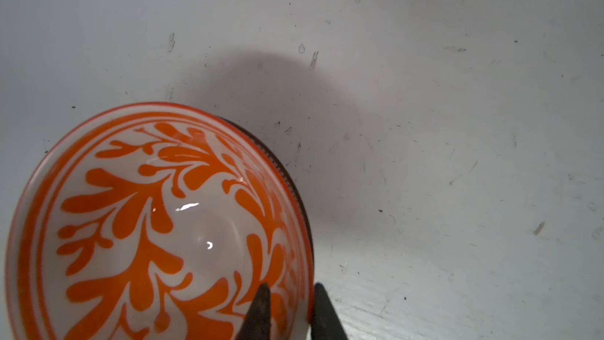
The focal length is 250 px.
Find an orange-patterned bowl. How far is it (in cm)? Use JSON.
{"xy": [152, 243], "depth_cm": 12.3}
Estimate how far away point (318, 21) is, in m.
0.159
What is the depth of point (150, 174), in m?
0.119
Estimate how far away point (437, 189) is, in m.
0.146
